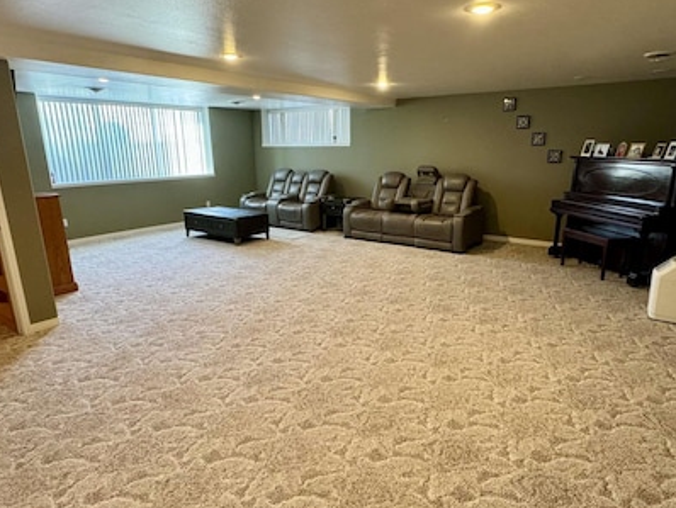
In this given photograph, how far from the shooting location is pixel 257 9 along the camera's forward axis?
8.58ft

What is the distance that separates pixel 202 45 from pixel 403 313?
2829 millimetres

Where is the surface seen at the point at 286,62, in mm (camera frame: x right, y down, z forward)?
(-496, -1883, 4341)

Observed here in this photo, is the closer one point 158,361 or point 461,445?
point 461,445

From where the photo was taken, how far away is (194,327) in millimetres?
3795

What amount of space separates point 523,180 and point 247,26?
15.5 ft

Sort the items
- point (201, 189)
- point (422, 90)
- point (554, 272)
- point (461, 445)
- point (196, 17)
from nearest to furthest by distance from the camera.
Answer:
1. point (461, 445)
2. point (196, 17)
3. point (554, 272)
4. point (422, 90)
5. point (201, 189)

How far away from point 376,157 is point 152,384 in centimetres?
584

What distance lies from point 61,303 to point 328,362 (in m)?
3.04

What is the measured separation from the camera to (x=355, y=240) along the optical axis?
7030 mm

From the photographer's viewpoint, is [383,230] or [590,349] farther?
[383,230]

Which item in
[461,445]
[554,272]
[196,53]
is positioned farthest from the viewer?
[554,272]

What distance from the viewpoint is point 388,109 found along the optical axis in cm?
745

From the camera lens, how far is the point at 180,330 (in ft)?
12.2

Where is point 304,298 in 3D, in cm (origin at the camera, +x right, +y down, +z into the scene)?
(-32, 46, 443)

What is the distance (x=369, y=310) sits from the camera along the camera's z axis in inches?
160

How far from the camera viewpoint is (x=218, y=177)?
885 cm

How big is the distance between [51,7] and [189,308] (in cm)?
254

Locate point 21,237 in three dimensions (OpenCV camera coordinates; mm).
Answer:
(-2622, -135, 3741)

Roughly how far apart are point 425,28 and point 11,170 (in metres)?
3.37

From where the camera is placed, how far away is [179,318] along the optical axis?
3.99 meters

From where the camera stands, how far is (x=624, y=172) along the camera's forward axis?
186 inches

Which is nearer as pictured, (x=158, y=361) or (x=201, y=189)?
(x=158, y=361)
